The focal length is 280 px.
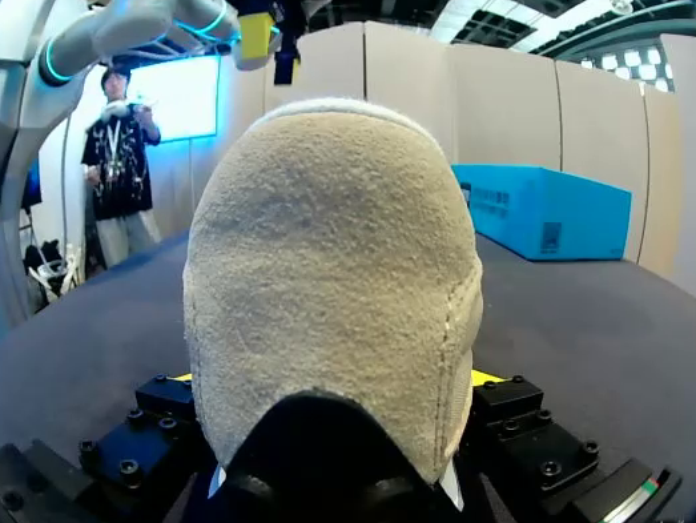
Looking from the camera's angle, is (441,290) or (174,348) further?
(174,348)

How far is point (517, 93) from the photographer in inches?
55.47

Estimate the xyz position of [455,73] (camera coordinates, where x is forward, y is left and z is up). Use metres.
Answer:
(1.488, -0.740, 1.270)

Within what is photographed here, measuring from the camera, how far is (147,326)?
186 millimetres

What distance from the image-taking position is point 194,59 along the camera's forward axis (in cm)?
143.4

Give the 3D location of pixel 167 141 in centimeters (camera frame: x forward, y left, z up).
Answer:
(161.2, 132.6, 88.7)

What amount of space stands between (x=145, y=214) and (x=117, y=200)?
211mm

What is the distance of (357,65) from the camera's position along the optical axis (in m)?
1.394

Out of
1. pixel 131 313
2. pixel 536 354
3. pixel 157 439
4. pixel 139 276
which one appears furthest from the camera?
pixel 139 276

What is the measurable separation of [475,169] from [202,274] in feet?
1.915

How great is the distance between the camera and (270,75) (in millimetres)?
1612

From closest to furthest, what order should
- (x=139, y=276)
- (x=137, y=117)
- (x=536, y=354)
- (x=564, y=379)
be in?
(x=564, y=379) → (x=536, y=354) → (x=139, y=276) → (x=137, y=117)

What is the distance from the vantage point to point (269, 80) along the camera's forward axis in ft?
5.344

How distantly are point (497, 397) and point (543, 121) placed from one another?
2.143 metres

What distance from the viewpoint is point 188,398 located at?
0.215 ft

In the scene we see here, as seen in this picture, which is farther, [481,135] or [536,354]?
[481,135]

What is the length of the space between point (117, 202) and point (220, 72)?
120.3 cm

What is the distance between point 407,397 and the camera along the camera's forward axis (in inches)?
2.02

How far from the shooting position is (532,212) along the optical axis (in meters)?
0.346

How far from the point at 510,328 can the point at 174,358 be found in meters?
0.252

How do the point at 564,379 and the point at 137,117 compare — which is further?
the point at 137,117

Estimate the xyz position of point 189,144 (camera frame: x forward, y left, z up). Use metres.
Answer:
(1.696, 1.160, 0.866)

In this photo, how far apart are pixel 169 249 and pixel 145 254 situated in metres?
0.045
